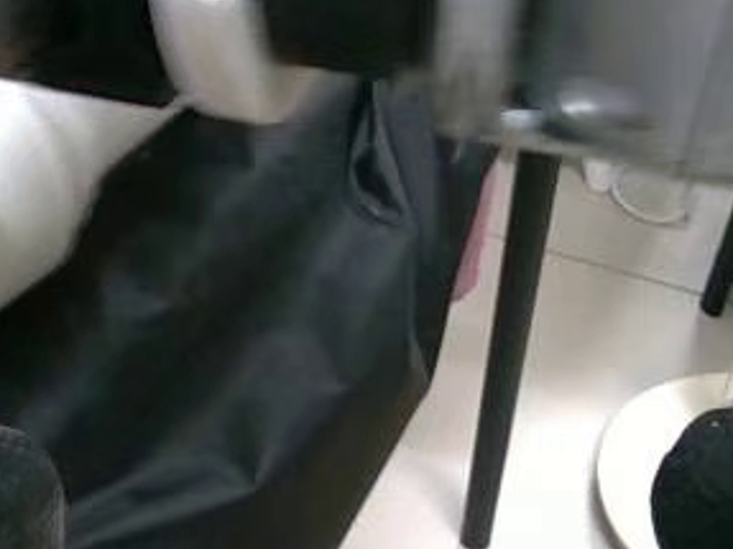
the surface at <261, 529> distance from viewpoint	27.1 cm
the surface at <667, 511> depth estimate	10.2 cm
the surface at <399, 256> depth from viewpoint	32.6 cm
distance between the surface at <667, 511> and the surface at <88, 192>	18.4 cm
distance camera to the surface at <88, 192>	25.2 cm
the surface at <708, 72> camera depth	12.7 cm
